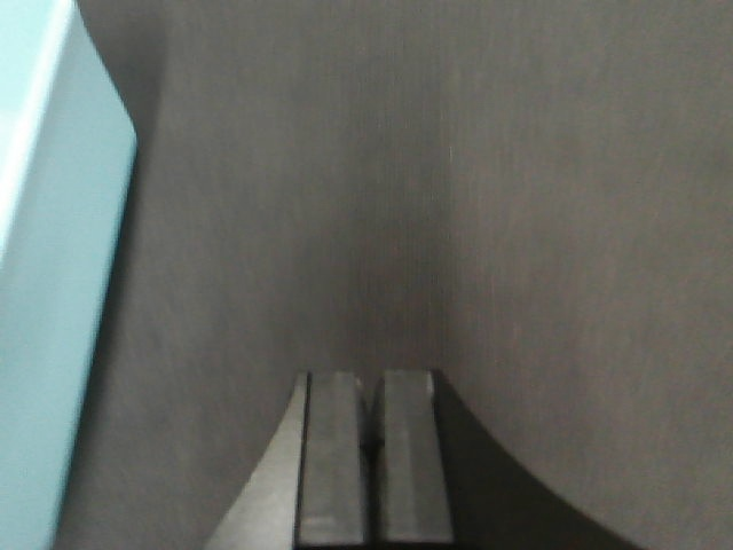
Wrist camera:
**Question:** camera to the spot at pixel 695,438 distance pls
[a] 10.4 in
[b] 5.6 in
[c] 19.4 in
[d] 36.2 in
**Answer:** a

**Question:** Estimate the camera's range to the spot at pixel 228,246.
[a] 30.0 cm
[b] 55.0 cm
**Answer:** a

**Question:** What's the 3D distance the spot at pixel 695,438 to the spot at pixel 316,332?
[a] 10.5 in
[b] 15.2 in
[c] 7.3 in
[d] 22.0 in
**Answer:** c

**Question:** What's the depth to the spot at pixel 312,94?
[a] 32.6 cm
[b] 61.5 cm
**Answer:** a

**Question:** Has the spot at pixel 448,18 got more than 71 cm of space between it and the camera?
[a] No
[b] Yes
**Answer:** a

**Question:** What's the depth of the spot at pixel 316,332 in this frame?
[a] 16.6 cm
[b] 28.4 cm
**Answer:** b

